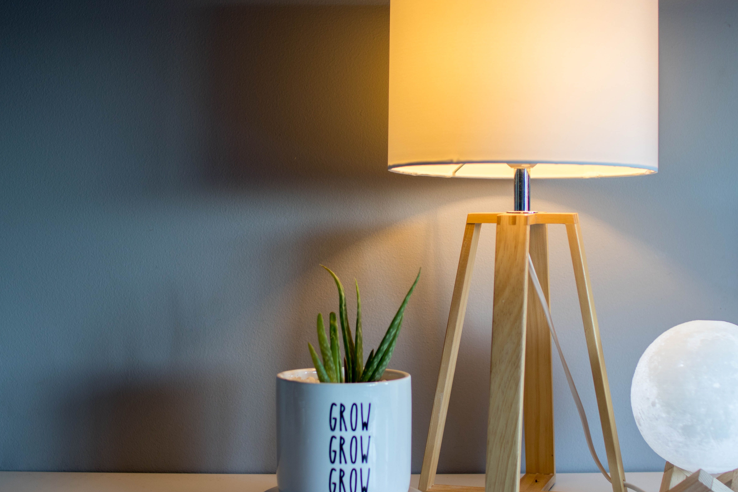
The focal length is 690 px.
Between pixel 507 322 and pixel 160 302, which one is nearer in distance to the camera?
pixel 507 322

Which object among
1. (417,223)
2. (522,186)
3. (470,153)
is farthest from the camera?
(417,223)

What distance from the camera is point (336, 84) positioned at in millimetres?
1022

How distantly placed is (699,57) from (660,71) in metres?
0.06

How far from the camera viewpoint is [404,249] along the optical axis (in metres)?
1.03

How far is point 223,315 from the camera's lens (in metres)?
1.03

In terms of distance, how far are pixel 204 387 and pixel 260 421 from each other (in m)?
0.10

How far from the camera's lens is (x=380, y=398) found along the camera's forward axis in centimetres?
76

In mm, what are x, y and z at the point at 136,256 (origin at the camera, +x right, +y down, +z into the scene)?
(-343, 15, 1035)

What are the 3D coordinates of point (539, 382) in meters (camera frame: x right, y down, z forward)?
(0.24, 0.19, 0.95)

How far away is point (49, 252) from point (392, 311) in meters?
0.51

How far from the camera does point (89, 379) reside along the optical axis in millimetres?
1042

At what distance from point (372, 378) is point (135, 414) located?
43cm

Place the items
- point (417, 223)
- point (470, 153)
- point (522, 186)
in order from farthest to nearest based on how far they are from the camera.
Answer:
point (417, 223) → point (522, 186) → point (470, 153)

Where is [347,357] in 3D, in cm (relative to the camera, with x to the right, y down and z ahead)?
(-3, 14, 84)

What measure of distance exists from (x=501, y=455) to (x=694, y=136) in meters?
0.57

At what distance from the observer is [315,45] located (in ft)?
3.35

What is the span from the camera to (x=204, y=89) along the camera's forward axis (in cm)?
103

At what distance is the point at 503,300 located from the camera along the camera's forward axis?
783 mm

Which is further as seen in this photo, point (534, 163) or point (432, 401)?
point (432, 401)

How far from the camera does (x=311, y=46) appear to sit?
1.02 metres

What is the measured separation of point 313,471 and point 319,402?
3.0 inches
